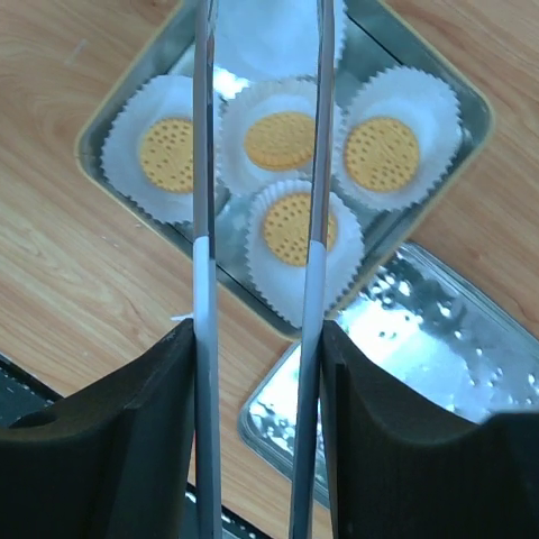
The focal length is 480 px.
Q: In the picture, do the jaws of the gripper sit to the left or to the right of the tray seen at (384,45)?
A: left
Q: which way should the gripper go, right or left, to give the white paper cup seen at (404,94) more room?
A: left
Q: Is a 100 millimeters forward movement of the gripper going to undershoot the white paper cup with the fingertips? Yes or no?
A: yes
